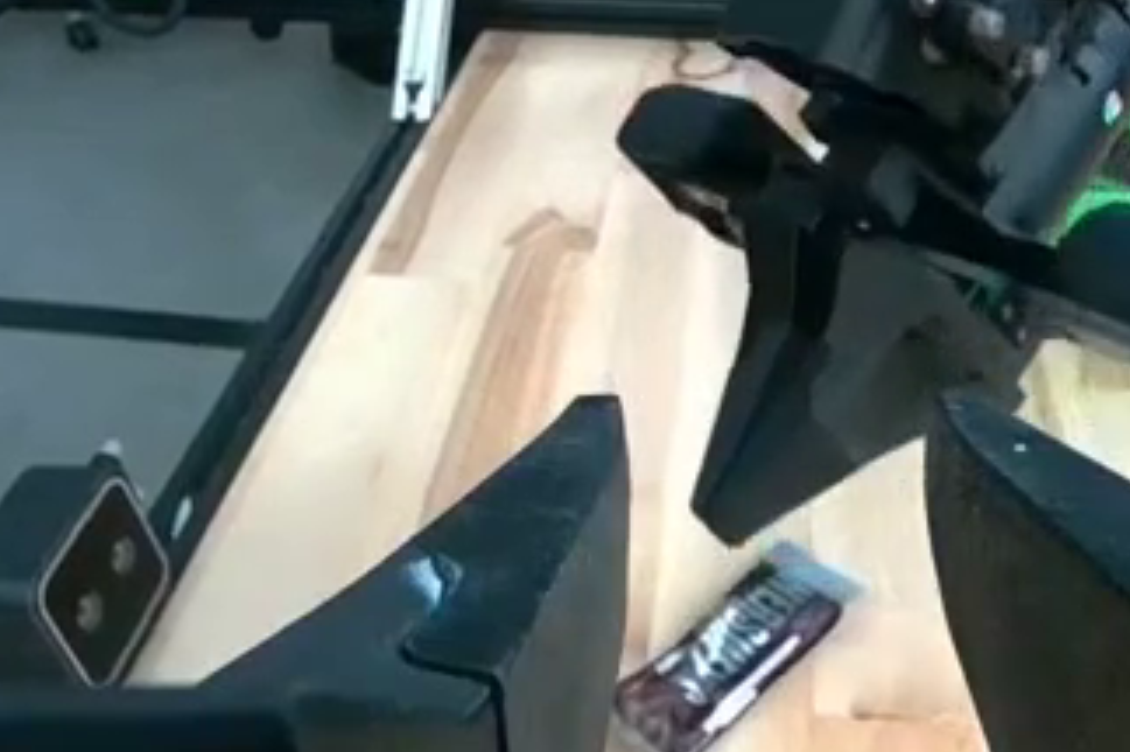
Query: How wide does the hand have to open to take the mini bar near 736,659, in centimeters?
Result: 2.6 cm
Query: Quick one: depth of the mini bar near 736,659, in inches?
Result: 12.3 in
